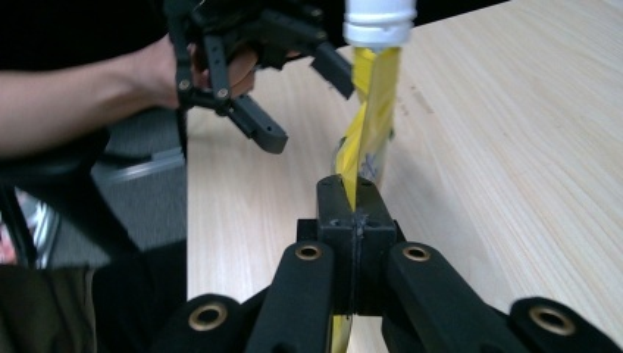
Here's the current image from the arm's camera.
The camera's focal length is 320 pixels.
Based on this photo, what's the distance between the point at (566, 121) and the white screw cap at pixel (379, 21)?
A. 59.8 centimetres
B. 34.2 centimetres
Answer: B.
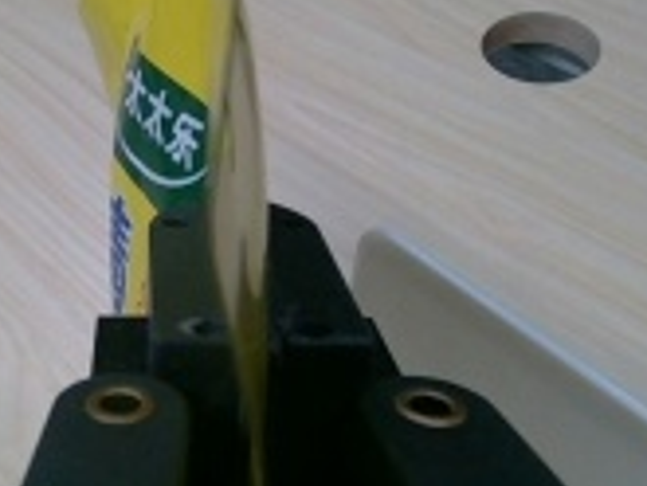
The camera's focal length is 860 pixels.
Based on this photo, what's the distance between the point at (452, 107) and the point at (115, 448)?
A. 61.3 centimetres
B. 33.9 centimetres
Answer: B.
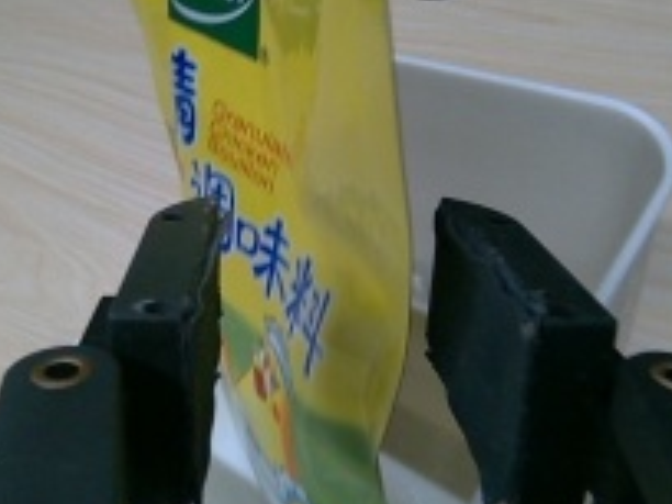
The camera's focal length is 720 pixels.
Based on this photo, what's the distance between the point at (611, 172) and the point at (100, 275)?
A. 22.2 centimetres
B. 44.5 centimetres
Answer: A.
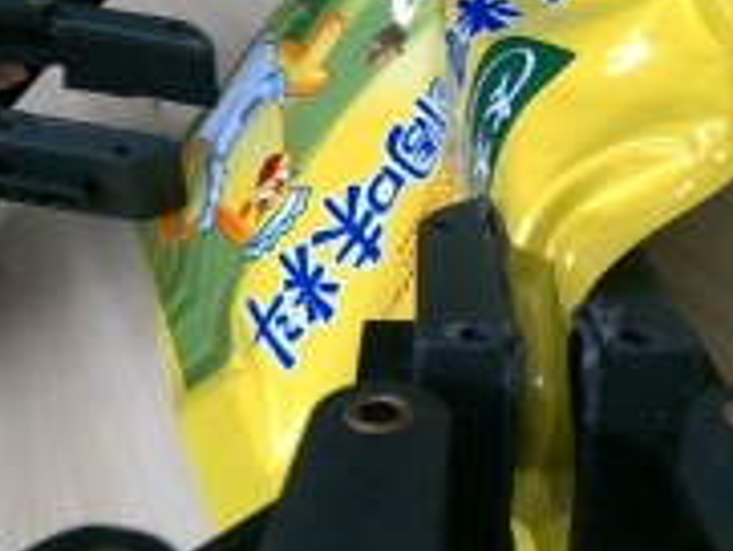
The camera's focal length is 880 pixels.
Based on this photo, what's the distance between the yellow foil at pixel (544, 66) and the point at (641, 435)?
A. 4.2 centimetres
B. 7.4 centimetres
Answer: A.
